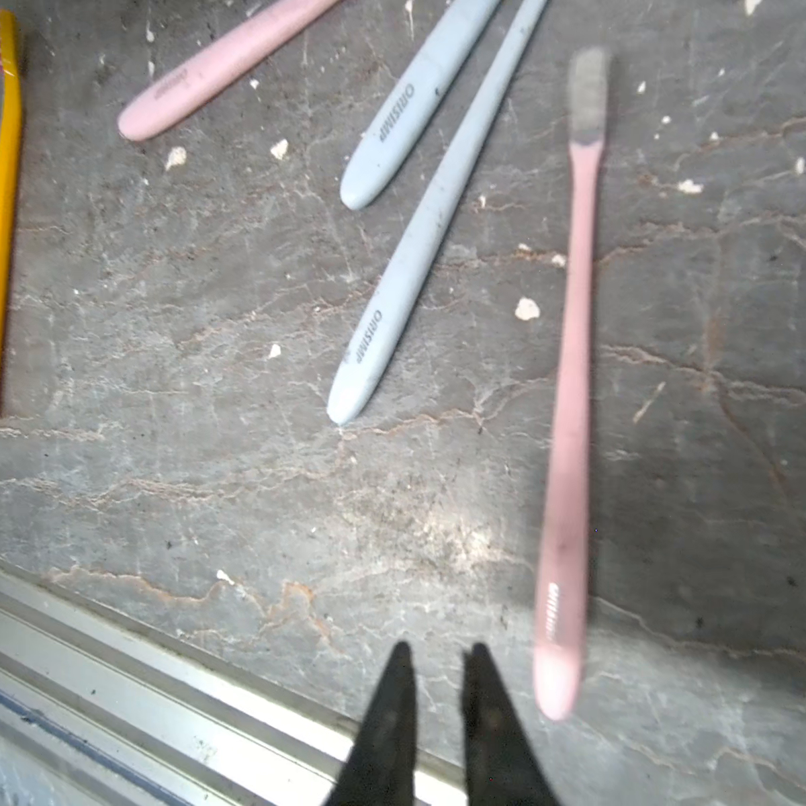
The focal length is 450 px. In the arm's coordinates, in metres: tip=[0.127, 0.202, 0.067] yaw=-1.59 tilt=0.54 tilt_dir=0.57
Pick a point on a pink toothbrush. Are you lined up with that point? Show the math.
Pink toothbrush: at (561, 569)
Spot straight below the gripper: (448, 661)
Gap right in the image ≈ 0.019 m
Gap up in the image ≈ 0.000 m
Image right, in the arm's axes = (cos(yaw), sin(yaw)) = (cos(-1.59), sin(-1.59)) = (-0.019, -1.000)
Image up, in the arm's axes = (-sin(yaw), cos(yaw)) = (1.000, -0.019)
Move = gap right × image right + gap up × image up = 0.019 × (-0.019, -1.000) + 0.000 × (1.000, -0.019) = (0.000, -0.019) m
New position = tip + move = (0.127, 0.202) + (0.000, -0.019) = (0.127, 0.183) m
Length of the move = √(0.000² + (-0.019)²) = 0.019 m
Lined up (within 0.02 m)? 0.019 < 0.02, so yes
